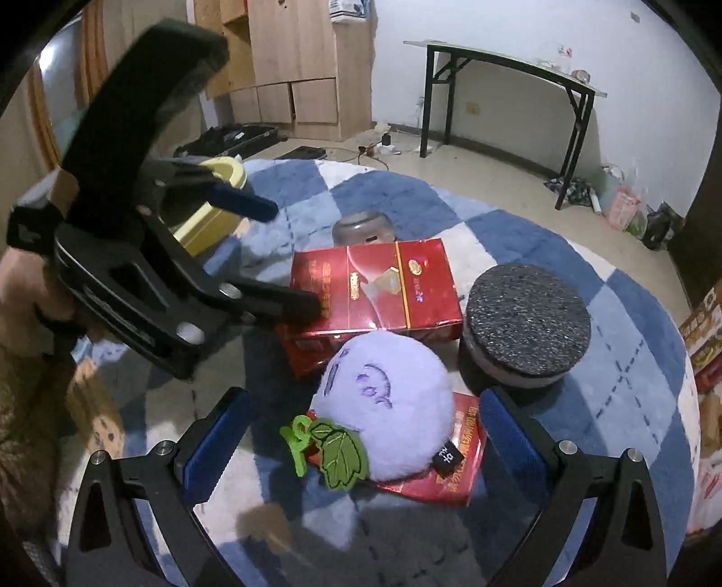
### Can you tell how far the surface at (x=591, y=282) is from the camera (m)?
about 0.217 m

### Please tell me the depth of the large red box @ (x=375, y=289) as seen from the camera. In m, please.
about 0.172 m

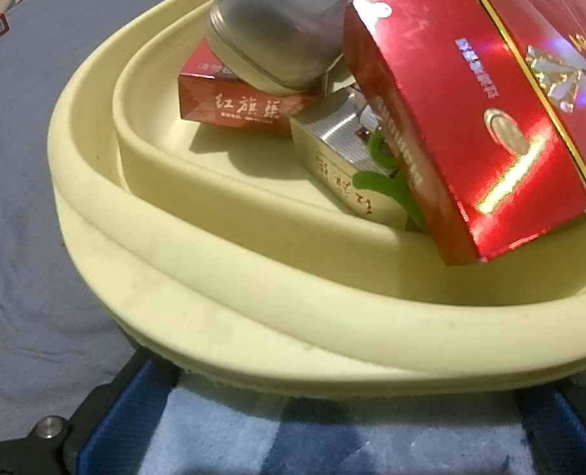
### Can you tell how far the silver box @ (x=340, y=146) is from the camera (m)?
about 0.113 m

### Please tell me the depth of the surface at (x=82, y=121) as seen from the camera. In m, please.
about 0.131 m

